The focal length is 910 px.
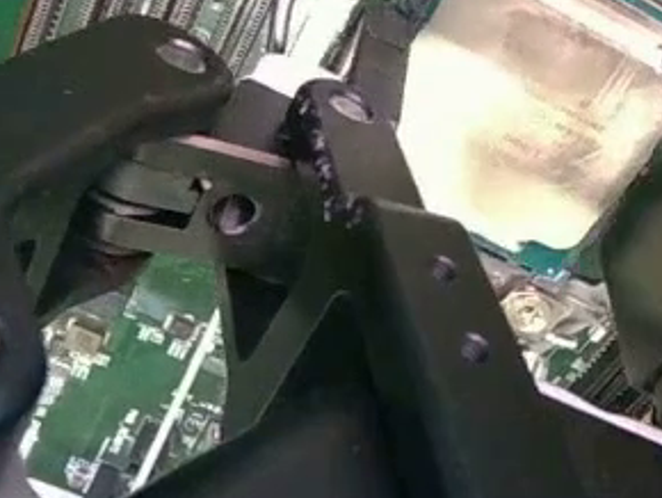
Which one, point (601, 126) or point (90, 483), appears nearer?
point (601, 126)

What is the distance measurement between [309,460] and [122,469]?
16.2cm

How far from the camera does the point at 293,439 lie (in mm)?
71

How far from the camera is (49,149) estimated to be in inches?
3.32

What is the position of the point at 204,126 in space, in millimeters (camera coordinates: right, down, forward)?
(-14, -14, 105)

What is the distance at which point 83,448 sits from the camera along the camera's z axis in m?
0.219

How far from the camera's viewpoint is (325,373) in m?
0.093

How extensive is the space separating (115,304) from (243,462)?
0.128 m

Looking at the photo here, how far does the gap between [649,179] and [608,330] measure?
41 mm

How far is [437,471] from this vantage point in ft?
0.220

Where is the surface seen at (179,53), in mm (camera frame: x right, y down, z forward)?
(-17, -23, 107)

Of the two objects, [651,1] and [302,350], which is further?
[651,1]

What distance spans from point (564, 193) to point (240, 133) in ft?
0.212

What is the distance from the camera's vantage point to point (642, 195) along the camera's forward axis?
14.4cm

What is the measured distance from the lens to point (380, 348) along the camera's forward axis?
0.081 metres

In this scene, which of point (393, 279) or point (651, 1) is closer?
point (393, 279)

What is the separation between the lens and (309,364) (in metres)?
0.095

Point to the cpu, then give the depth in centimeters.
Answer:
(542,94), 14.0 centimeters
